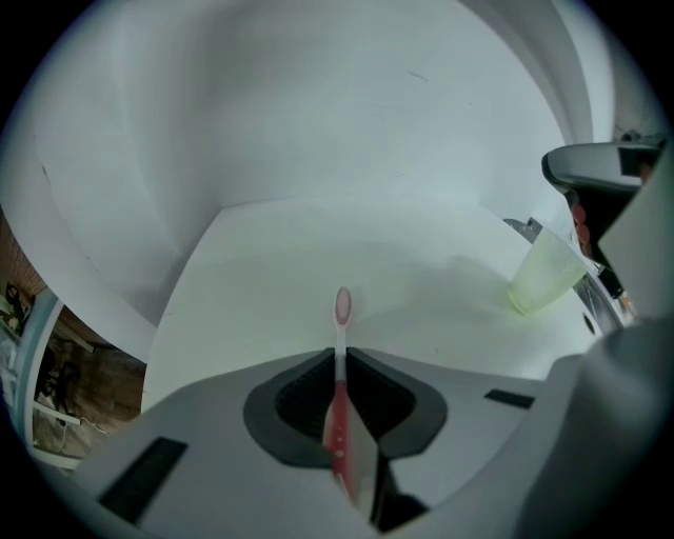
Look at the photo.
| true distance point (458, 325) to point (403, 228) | 0.173 metres |
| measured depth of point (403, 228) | 0.253 metres |
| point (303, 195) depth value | 0.328 metres |
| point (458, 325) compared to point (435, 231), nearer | point (458, 325) |
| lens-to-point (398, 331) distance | 0.131 metres |
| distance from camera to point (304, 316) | 0.138 metres |
